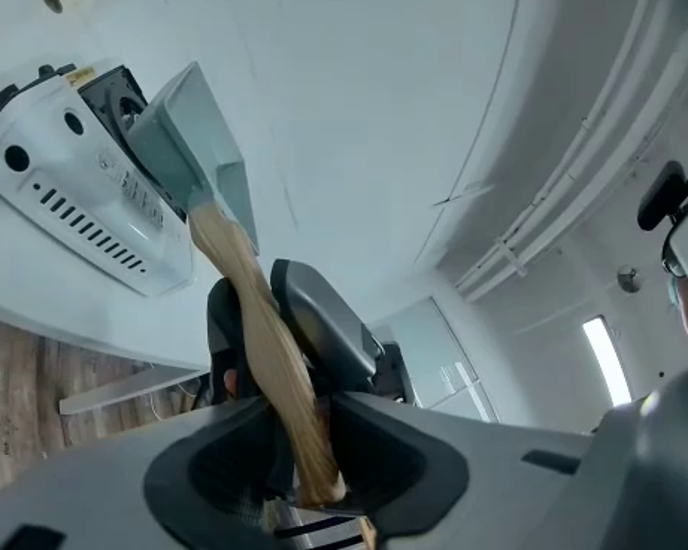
> How far would I have to move to get from point [482, 190] to the stiff wooden handle seen at [263, 337] in a straight line?
a: 19.7m b: 2.1m c: 4.5m d: 9.4m
b: 2.1m
> By what amount is point [460, 304] deeper than point [482, 190]?
a: 1.8m b: 0.9m
b: 0.9m
> Between point [163, 431] and point [393, 245], how far is it?
a: 2.9m b: 0.7m c: 1.8m d: 1.1m
c: 1.8m
> Depth check: which is nearer the camera, point [446, 140] or the stiff wooden handle seen at [263, 337]?
a: the stiff wooden handle seen at [263, 337] b: point [446, 140]
a: the stiff wooden handle seen at [263, 337]
> What's the distance to point [393, 245] from the camera position?
a: 1.8m b: 3.5m
a: 1.8m
